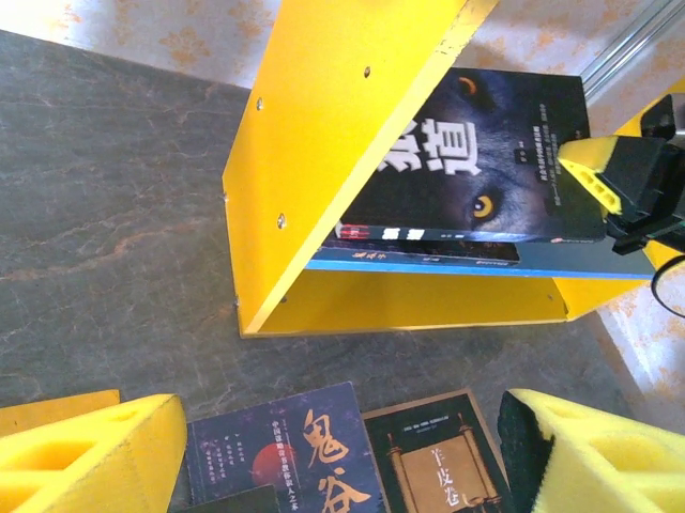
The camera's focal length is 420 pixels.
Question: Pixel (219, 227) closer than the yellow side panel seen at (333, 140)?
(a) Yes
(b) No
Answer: (b)

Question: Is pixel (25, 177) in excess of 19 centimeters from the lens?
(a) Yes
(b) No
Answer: (a)

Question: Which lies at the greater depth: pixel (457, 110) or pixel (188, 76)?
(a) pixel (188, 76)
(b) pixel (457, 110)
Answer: (a)

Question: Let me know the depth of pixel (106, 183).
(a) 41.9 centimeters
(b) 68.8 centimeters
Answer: (a)

